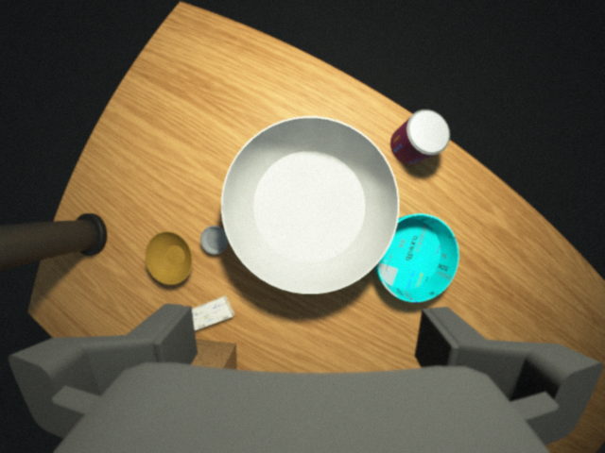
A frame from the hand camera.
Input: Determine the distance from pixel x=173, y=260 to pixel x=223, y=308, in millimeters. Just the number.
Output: 133
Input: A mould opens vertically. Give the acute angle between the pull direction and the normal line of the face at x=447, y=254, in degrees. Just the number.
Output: 83
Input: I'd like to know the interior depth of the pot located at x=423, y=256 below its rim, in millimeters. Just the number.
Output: 62
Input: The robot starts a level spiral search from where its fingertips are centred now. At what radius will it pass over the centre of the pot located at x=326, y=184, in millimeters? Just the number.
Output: 52
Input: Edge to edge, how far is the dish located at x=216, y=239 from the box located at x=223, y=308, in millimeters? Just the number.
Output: 81
